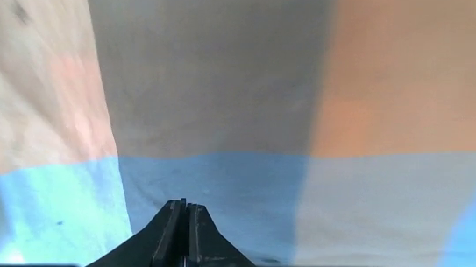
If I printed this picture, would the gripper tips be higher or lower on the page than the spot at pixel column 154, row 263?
In the picture, the gripper tips appear higher than the spot at pixel column 154, row 263.
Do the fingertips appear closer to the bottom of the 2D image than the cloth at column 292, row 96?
Yes.
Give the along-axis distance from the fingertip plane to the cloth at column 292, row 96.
0.051 m along the approach axis.
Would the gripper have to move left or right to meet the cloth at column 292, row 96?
Right, judging by the image.
